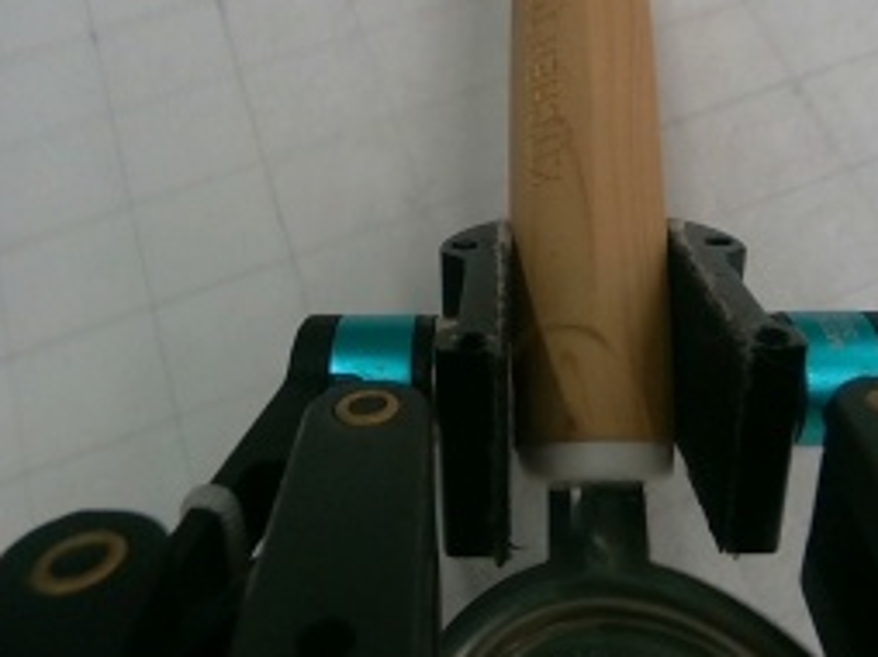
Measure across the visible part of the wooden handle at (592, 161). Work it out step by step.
Real size ≈ 1.8 cm
Endpoints: (511, 164), (656, 160)
Size in pixels = √((656 − 511)² + (164 − 160)²) = 145 px
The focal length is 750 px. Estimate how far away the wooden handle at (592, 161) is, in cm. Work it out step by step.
Depth = focal length × real size / size in pixels = 750 × 1.8 / 145 = 9.3 cm
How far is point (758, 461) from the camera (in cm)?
7.2
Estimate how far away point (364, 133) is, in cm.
13.5
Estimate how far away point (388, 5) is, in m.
0.145
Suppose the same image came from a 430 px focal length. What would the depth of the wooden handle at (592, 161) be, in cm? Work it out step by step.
Depth = focal length × real size / size in pixels = 430 × 1.8 / 145 = 5.3 cm
